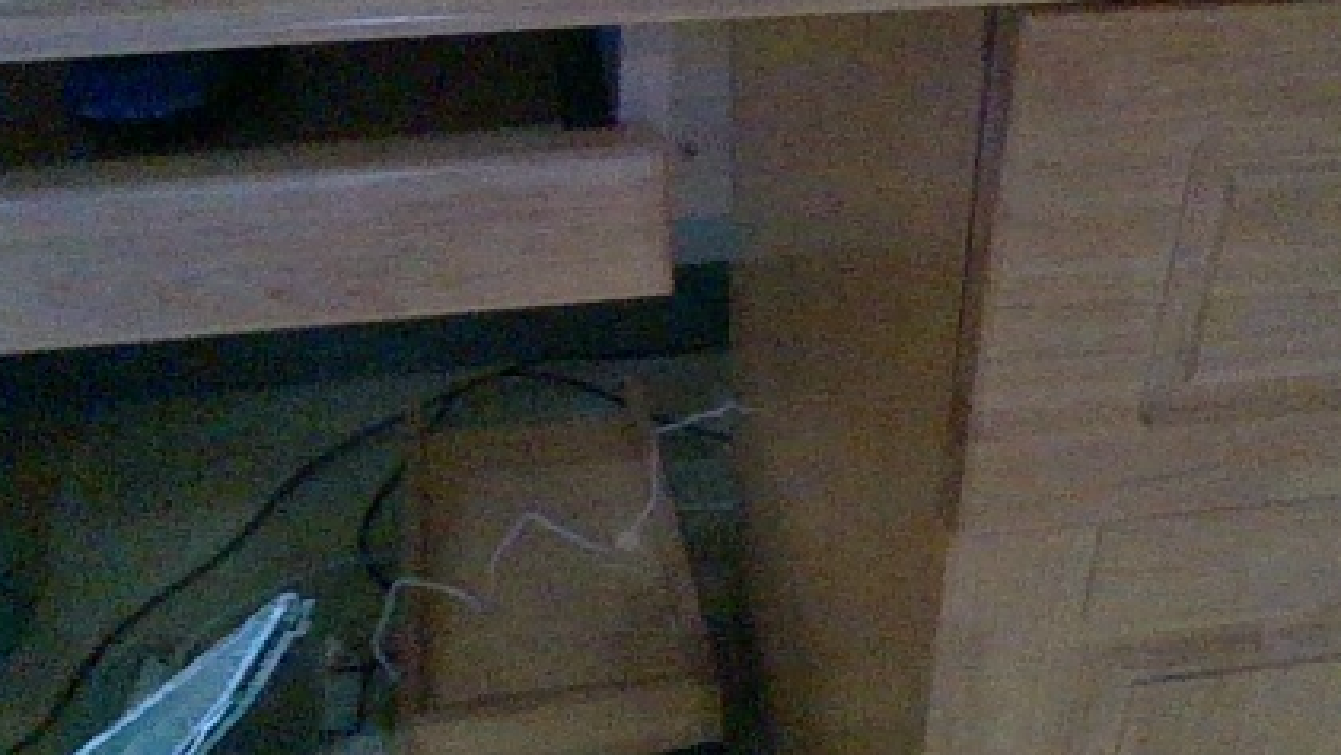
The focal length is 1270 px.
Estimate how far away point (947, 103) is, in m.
0.407
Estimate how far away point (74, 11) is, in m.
0.298
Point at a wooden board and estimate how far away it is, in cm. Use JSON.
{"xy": [581, 664], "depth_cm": 102.2}
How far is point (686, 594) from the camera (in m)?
1.092
